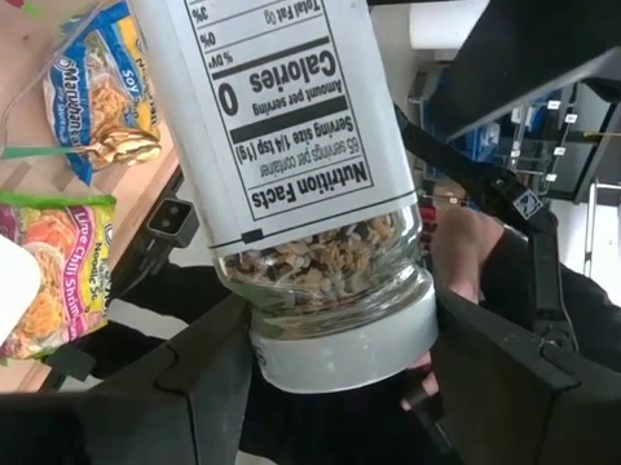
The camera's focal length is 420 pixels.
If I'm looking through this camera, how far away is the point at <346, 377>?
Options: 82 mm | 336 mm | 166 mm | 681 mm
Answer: 82 mm
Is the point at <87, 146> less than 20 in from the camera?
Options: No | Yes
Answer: Yes
